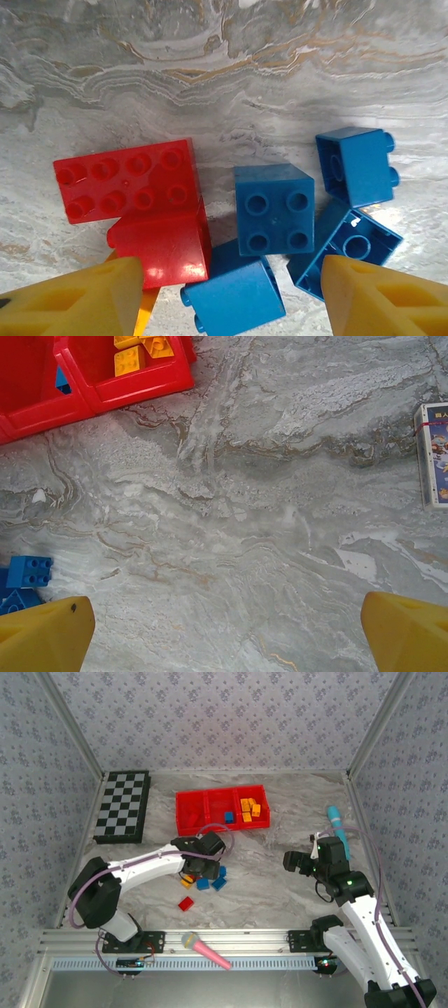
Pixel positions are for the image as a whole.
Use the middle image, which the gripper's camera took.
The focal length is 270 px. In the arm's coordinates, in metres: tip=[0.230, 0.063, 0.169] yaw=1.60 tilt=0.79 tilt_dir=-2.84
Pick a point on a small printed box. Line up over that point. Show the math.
Small printed box: at (434, 454)
Spot straight below the gripper: (275, 597)
Gap right in the picture: about 0.135 m
Gap up in the picture: about 0.106 m
Picture right, in the arm's axes = (cos(yaw), sin(yaw)) = (cos(1.60), sin(1.60)) = (-0.029, 1.000)
Picture up, in the arm's axes = (-sin(yaw), cos(yaw)) = (-1.000, -0.029)
Move = gap right * picture right + gap up * picture up = 0.135 * (-0.029, 1.000) + 0.106 * (-1.000, -0.029) = (-0.110, 0.132) m
Target = tip + move = (0.230, 0.063) + (-0.110, 0.132) = (0.120, 0.195) m
Length of the move = sqrt((-0.110)^2 + 0.132^2) = 0.172 m
Lined up before the move (within 0.02 m)? 0.172 >= 0.02, so no
